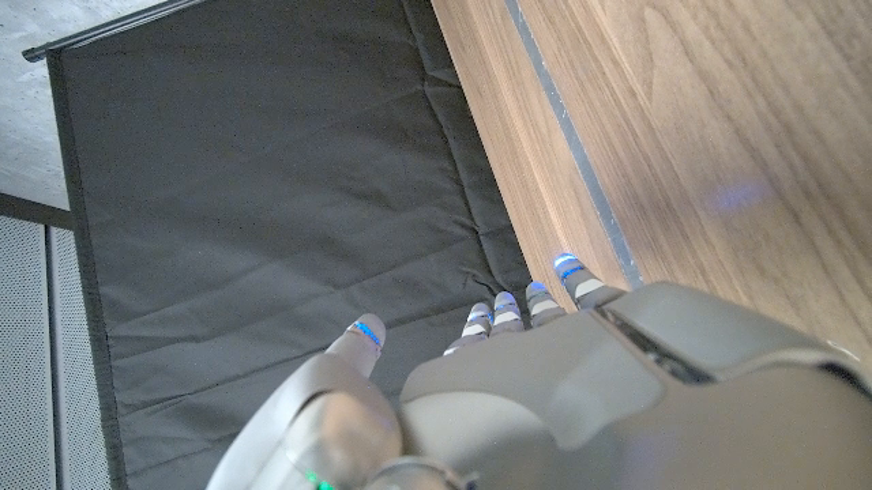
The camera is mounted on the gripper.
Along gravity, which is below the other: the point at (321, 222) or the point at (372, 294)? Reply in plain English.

It's the point at (372, 294).

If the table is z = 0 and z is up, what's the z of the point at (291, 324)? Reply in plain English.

It's 43.1 cm up.

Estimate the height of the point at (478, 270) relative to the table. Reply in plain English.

It's 7.4 cm up.

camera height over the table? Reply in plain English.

It's 12.6 cm up.

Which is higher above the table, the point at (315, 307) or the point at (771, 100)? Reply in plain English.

The point at (315, 307) is higher.

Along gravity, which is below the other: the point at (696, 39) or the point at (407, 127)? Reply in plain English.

The point at (696, 39) is lower.

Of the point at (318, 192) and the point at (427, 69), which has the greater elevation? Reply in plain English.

It's the point at (318, 192).

